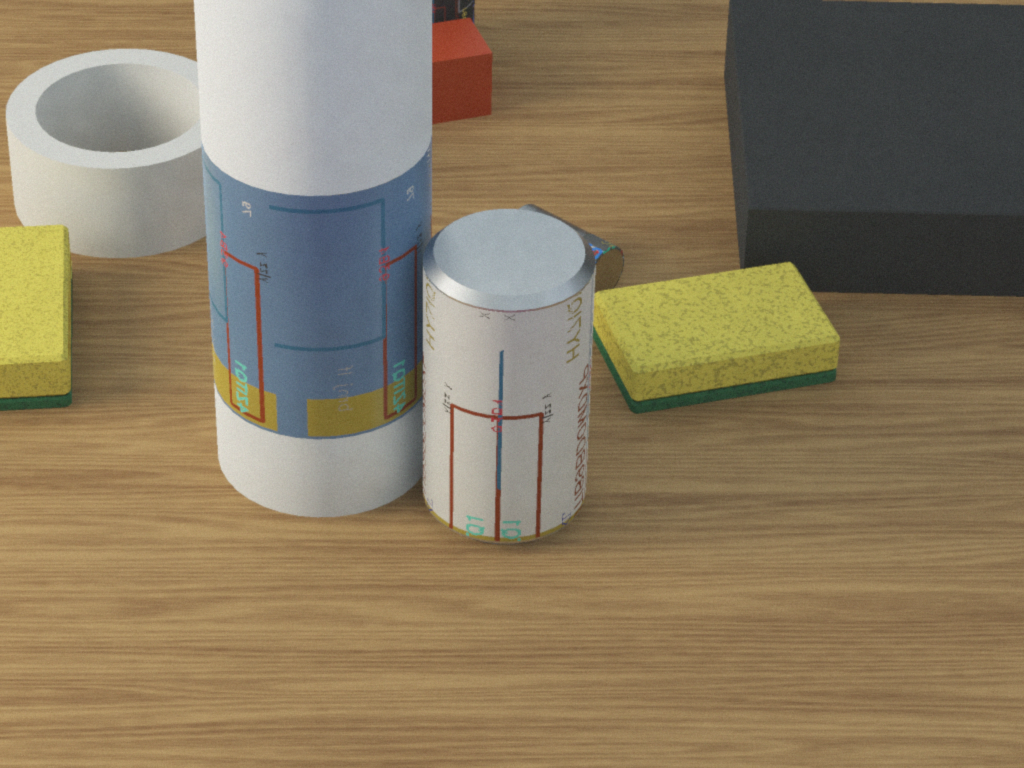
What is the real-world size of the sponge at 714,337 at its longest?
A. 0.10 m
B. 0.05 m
A.
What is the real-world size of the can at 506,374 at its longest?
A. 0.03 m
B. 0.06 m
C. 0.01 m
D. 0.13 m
D.
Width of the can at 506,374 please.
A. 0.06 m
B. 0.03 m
A.
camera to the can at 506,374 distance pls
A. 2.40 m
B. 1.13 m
B.
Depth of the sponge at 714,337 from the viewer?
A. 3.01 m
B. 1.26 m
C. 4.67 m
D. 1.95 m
B.
